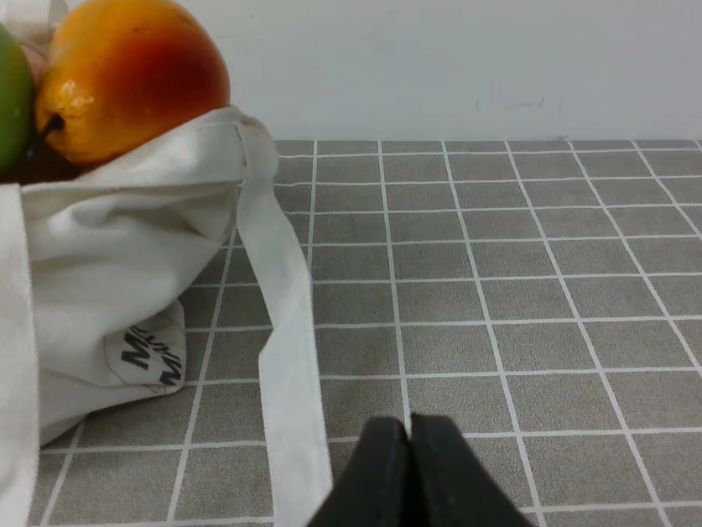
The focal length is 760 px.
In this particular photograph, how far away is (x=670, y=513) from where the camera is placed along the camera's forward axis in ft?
0.293

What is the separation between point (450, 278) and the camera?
1.418ft

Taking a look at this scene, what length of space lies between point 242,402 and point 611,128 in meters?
0.381

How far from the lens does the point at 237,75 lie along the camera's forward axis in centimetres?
54.1

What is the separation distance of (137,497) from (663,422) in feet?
0.759

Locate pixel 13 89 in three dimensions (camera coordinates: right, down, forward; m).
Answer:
(-0.125, -0.064, 0.286)

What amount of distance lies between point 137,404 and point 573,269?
25.3 cm

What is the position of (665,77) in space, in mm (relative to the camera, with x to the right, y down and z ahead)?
(231, -137, 558)

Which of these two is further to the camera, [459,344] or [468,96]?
[468,96]

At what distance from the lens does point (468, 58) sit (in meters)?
0.541

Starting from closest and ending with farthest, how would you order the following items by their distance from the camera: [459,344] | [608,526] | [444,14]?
1. [608,526]
2. [459,344]
3. [444,14]

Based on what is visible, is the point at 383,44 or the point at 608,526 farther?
the point at 383,44

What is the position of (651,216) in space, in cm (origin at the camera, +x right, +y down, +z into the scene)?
(19.7, -3.1, 49.6)

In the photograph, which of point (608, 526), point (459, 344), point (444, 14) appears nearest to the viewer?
point (608, 526)

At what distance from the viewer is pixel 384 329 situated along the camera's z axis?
393 millimetres

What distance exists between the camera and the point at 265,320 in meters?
0.397

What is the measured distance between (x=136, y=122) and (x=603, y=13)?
0.364 meters

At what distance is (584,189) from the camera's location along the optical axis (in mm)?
523

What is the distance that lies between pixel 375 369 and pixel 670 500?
0.277 meters

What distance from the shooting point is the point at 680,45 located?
0.541 meters

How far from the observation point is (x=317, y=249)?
1.482 feet

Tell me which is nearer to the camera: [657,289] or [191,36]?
[191,36]

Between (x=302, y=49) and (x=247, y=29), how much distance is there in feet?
0.128
